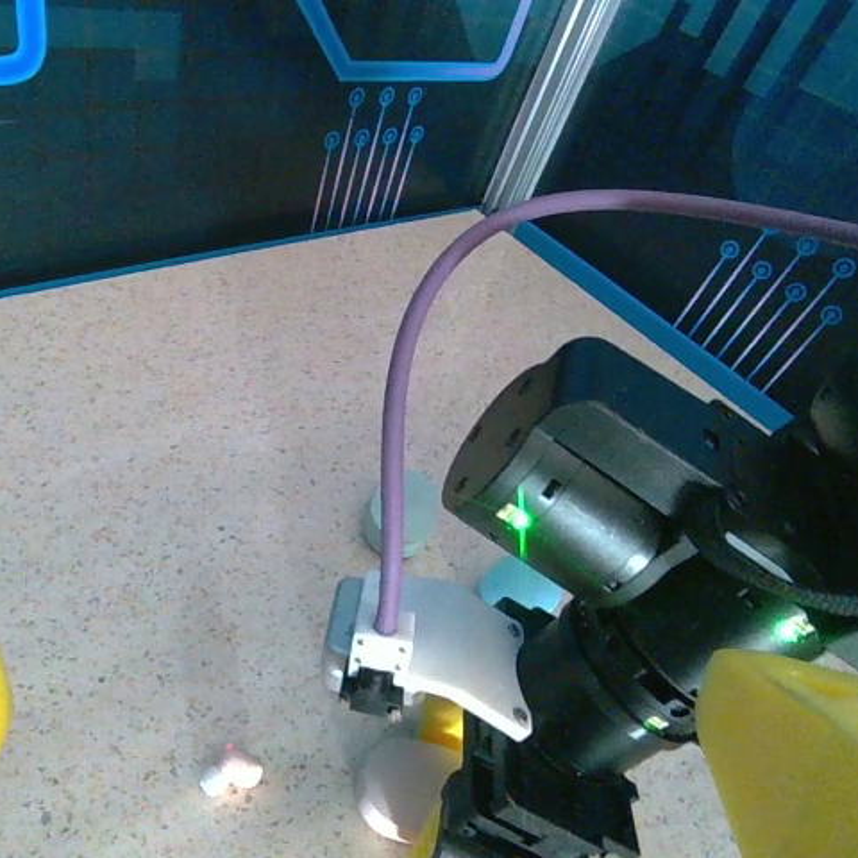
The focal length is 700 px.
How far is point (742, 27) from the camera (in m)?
0.615
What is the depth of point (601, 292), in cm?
78.7
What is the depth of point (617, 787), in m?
0.256
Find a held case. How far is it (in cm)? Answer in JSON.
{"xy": [394, 789], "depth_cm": 31.9}
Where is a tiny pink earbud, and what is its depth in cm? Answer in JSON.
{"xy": [229, 773], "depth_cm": 30.9}
